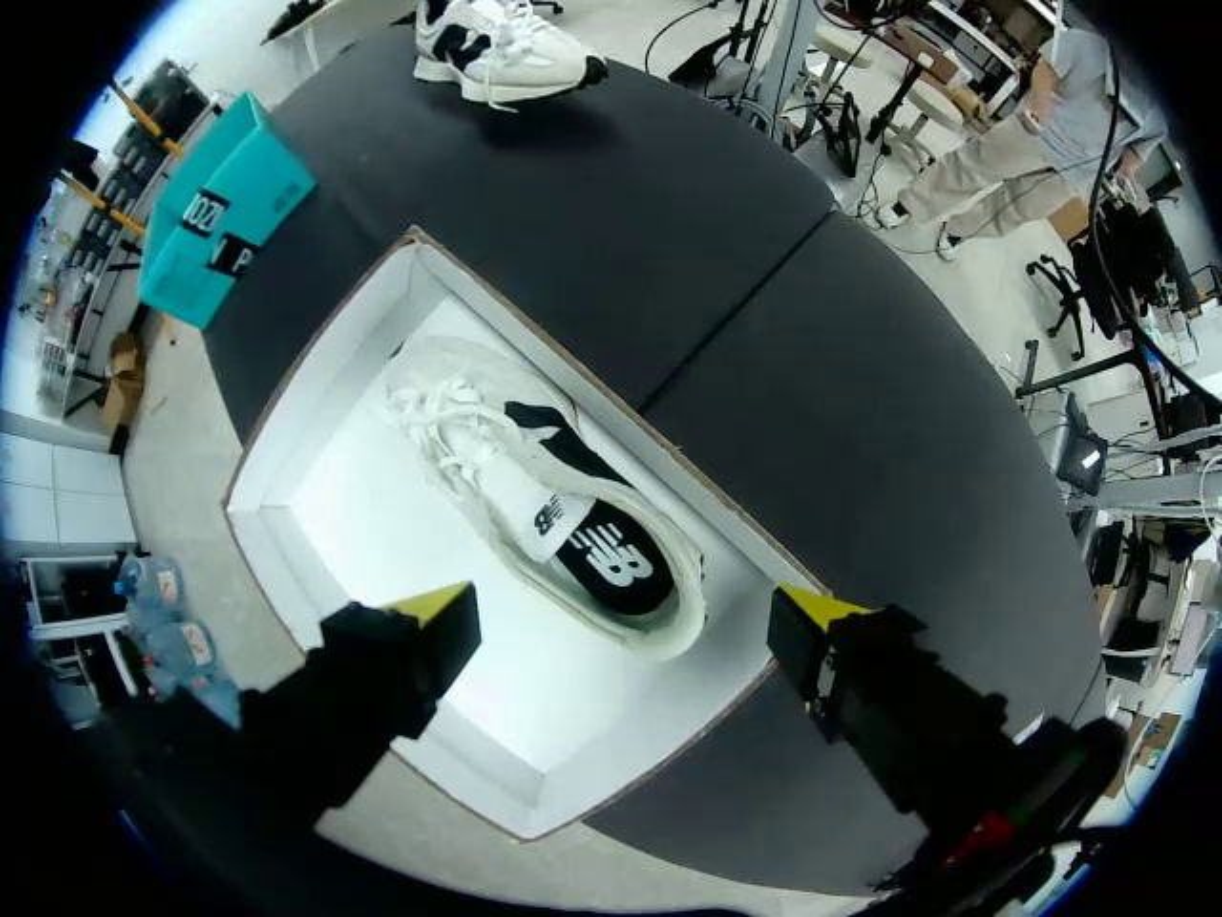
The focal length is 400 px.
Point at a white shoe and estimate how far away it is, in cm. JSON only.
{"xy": [489, 428], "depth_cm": 23.3}
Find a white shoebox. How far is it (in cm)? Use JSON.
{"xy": [554, 721], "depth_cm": 28.9}
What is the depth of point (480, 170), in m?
0.347
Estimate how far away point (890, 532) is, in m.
0.307
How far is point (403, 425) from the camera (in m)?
0.229
